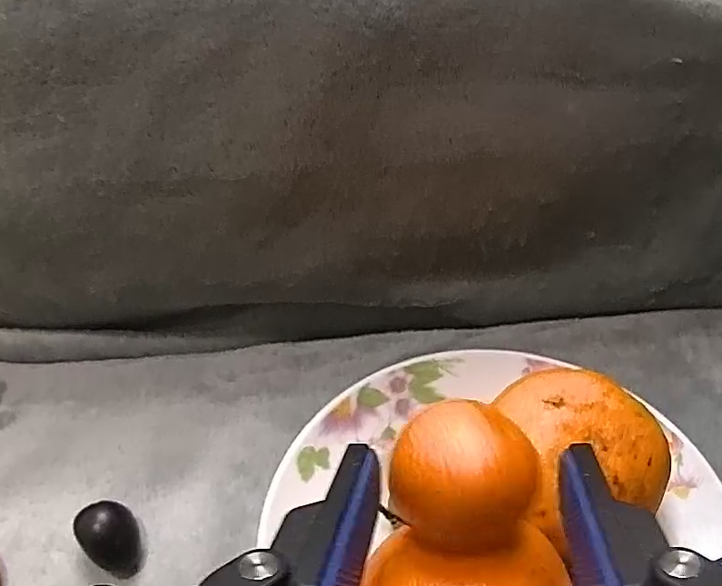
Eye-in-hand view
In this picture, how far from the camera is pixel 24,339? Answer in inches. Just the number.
9.7
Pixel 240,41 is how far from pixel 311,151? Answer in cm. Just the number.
4.9
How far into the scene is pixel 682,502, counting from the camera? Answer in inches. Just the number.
7.3
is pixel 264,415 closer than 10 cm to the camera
no
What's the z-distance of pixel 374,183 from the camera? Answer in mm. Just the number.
216
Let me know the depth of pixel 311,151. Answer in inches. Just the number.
7.9
